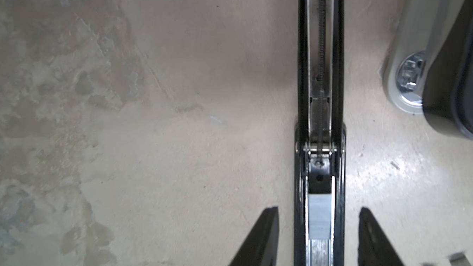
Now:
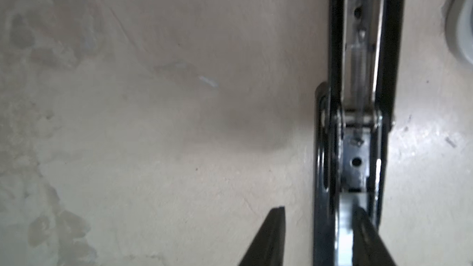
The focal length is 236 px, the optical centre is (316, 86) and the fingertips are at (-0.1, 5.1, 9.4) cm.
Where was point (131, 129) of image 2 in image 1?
[156, 155]
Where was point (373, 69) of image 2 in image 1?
[329, 114]
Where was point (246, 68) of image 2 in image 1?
[245, 111]
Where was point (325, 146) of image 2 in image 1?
[300, 167]
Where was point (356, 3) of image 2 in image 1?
[317, 72]
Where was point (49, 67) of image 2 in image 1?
[100, 109]
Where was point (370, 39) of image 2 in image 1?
[326, 94]
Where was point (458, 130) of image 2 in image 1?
[399, 156]
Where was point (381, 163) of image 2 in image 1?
[335, 179]
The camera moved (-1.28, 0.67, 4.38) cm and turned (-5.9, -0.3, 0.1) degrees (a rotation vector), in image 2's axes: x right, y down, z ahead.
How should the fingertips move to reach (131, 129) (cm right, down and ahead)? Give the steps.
In image 1: (156, 155)
Lens distortion: small
Corrected for the turn = (156, 155) rotated by (5.9, 0.3, -0.1) degrees = (162, 129)
Shift in x = 162 - 131 = 31 px
Pixels from centre = 162 - 316 = -154 px
Depth = (focal length * move right - pixels from centre * move ahead) / shift = (236 * (-1.28) - (-154) * 4.38) / 31 = (-302.08 - (-674.52)) / 31 = 372.44 / 31 = 12.0 cm
Right of the camera: about -9.4 cm
Down from the camera: about 2.0 cm
From the fingertips = (right, down, depth) - fingertips = (-9.4, 2.0, 12.0) - (-0.1, 5.1, 9.4) = (-9.3, -3.1, 2.6) cm
Would closing now pinch that exact spot? no
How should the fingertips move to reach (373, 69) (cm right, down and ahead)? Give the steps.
In image 1: (329, 114)
Lens distortion: small
Corrected for the turn = (329, 114) rotated by (5.9, 0.3, -0.1) degrees = (330, 90)
Shift in x = 330 - 373 = -43 px
Pixels from centre = 330 - 316 = 14 px
Depth = (focal length * move right - pixels from centre * move ahead) / shift = (236 * (-1.28) - 14 * 4.38) / (-43) = (-302.08 - 61.32) / (-43) = -363.4 / (-43) = 8.5 cm
Right of the camera = (x - centre x) * depth / focal length = (373 - 316) * 8.5 / 236 = 2.1 cm
Down from the camera = (y - centre y) * depth / focal length = (69 - 86) * 8.5 / 236 = -0.6 cm
From the fingertips = (right, down, depth) - fingertips = (2.1, -0.6, 8.5) - (-0.1, 5.1, 9.4) = (2.2, -5.7, -0.9) cm
Would closing now pinch that exact spot? no
